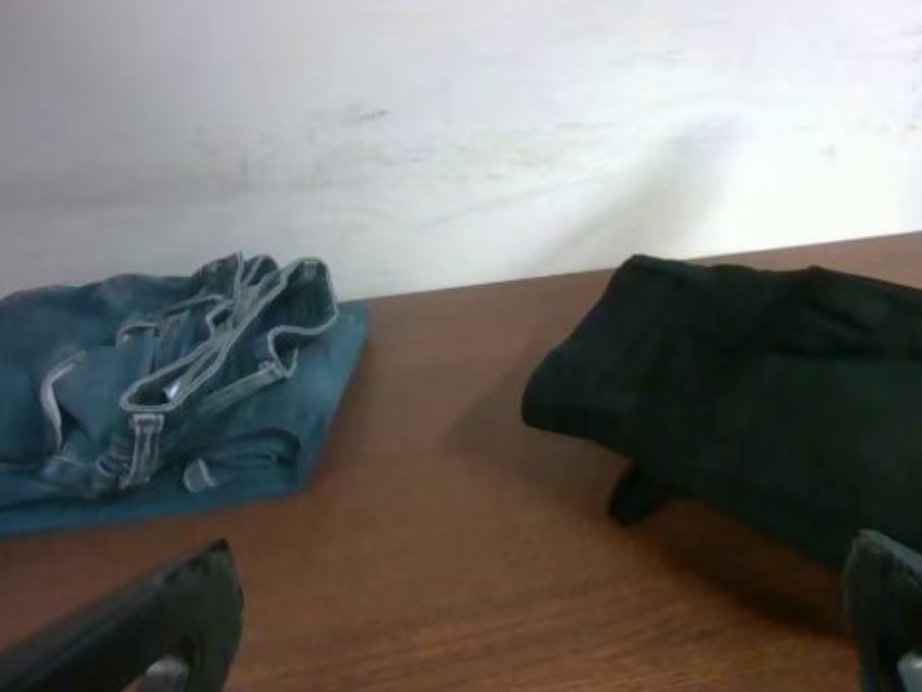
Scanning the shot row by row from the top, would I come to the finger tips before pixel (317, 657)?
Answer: yes
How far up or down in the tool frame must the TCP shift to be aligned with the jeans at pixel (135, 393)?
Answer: down: 4.0 in
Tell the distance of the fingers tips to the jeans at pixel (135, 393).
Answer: around 13.3 in
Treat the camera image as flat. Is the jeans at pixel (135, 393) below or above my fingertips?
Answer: above
